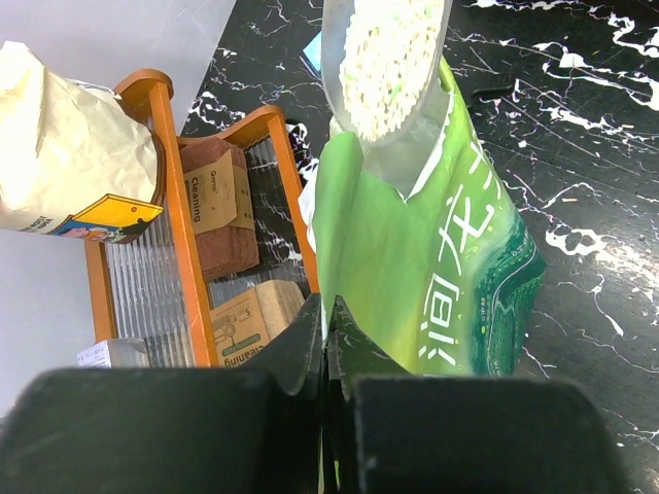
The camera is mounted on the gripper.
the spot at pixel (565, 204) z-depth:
13.4 inches
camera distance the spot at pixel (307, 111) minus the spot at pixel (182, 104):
-3.6 inches
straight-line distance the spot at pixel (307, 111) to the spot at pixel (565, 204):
11.8 inches
